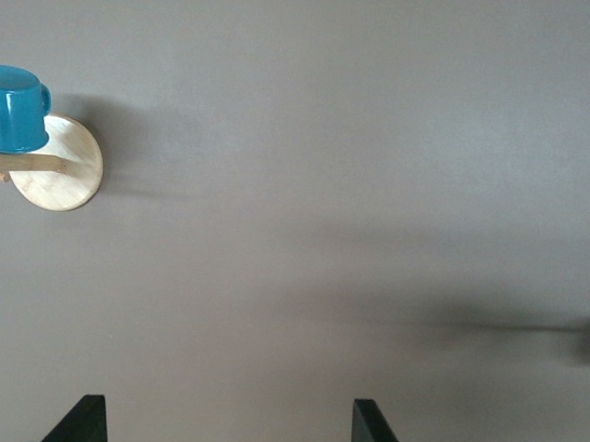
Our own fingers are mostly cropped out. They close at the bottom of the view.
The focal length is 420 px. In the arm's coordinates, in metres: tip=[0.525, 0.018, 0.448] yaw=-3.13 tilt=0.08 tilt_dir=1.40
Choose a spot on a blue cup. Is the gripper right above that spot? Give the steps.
Blue cup: pixel (11, 103)
Going straight down, the gripper lands at: (253, 253)
Offset right in the image ≈ -0.241 m
Offset up in the image ≈ 0.185 m
Image right, in the arm's axes = (cos(yaw), sin(yaw)) = (cos(-3.13), sin(-3.13)) = (-1.000, -0.012)
Image up, in the arm's axes = (-sin(yaw), cos(yaw)) = (0.012, -1.000)
Move = offset right × image right + offset up × image up = -0.241 × (-1.000, -0.012) + 0.185 × (0.012, -1.000) = (0.243, -0.182) m
New position = tip + move = (0.525, 0.018) + (0.243, -0.182) = (0.768, -0.164) m
Length of the move = √(0.243² + (-0.182)²) = 0.304 m
Lined up (within 0.02 m)? 0.304 ≥ 0.02, so no
